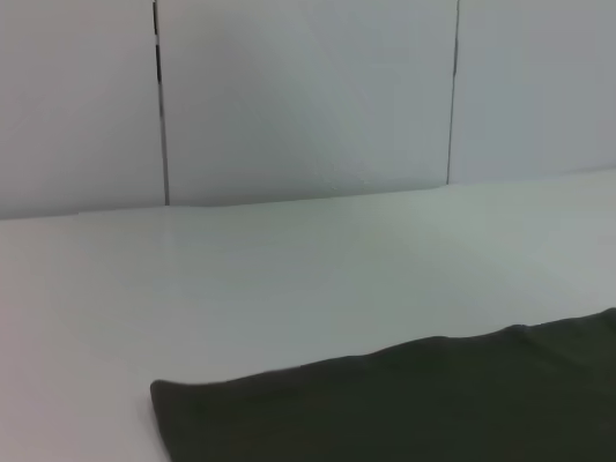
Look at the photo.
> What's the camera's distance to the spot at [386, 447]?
39.3 centimeters
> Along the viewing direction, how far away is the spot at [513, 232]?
76.7 centimeters
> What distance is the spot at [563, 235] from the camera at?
76.2 centimeters
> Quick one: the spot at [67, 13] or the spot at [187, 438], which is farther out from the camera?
the spot at [67, 13]
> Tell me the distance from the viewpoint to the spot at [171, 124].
83.6 centimeters
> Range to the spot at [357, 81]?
88.3 centimeters
